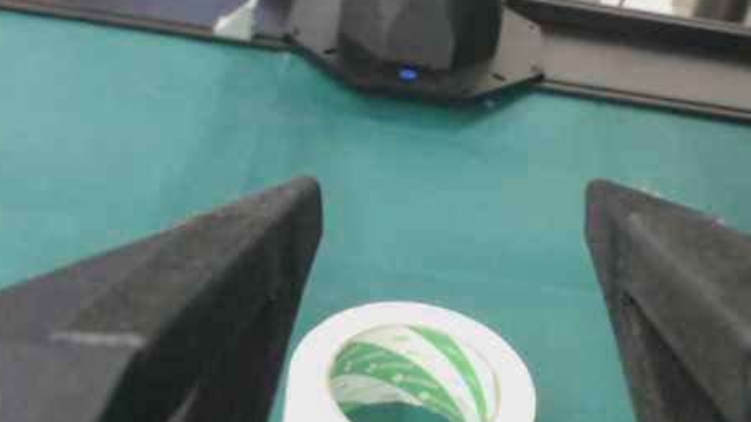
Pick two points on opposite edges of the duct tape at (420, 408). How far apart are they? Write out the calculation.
Actual size ≈ 10.4 cm
Endpoints: (283, 408), (534, 408)
Apparent size = 534 - 283 = 251 px
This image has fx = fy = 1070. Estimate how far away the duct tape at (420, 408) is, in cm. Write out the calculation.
Depth = focal length · actual size / apparent size = 1070 · 10.4 / 251 = 44.3 cm
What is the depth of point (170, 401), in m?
0.10
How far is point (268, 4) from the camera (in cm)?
86.5
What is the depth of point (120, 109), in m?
0.69
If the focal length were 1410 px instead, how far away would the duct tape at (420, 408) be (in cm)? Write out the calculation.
Depth = focal length · actual size / apparent size = 1410 · 10.4 / 251 = 58.4 cm
